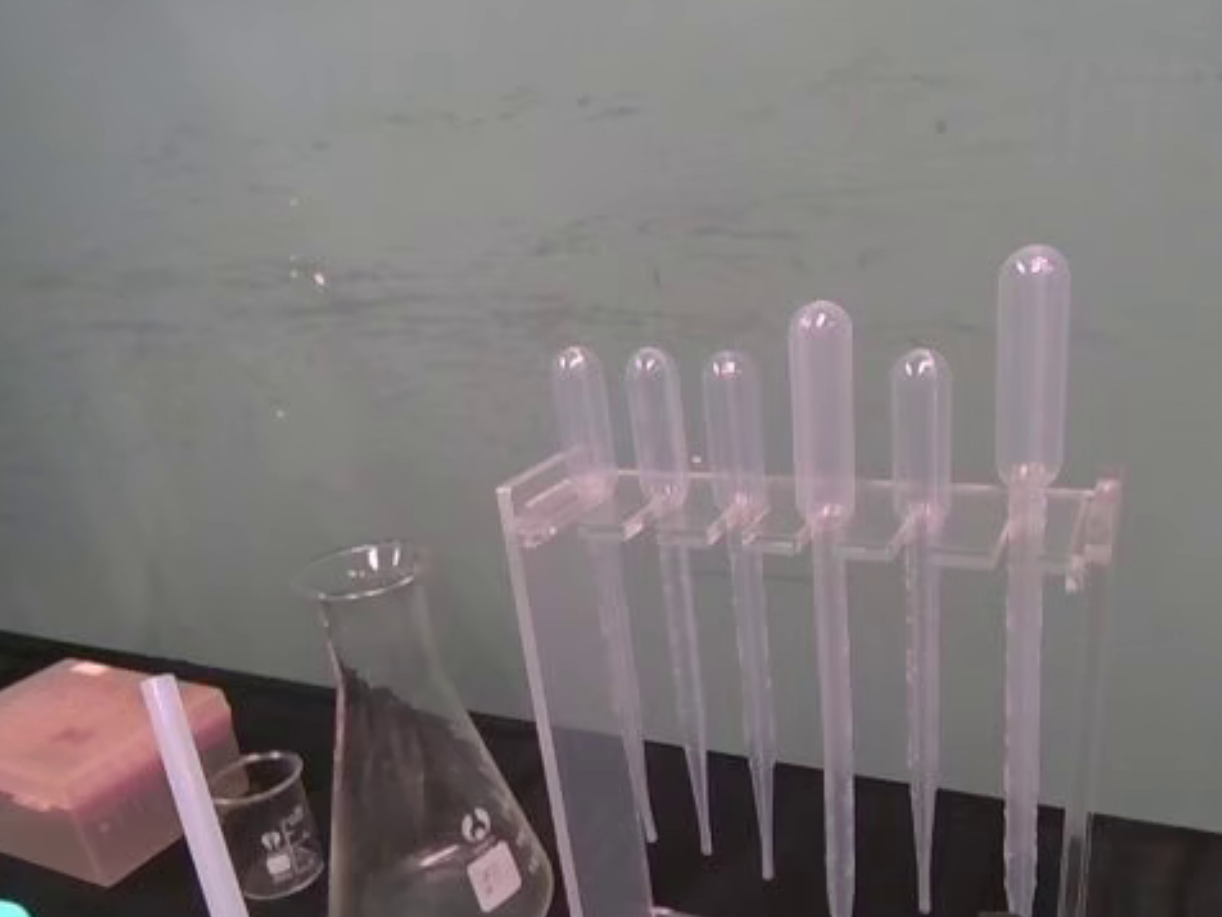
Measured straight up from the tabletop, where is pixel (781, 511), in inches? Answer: Its height is 7.1 in.
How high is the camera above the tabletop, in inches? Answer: It's 10.5 in up.
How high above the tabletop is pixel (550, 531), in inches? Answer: It's 6.9 in up.
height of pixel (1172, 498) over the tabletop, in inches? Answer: It's 1.9 in up.
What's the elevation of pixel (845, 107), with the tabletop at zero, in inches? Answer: Its height is 11.0 in.
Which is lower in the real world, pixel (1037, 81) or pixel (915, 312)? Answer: It's pixel (915, 312).
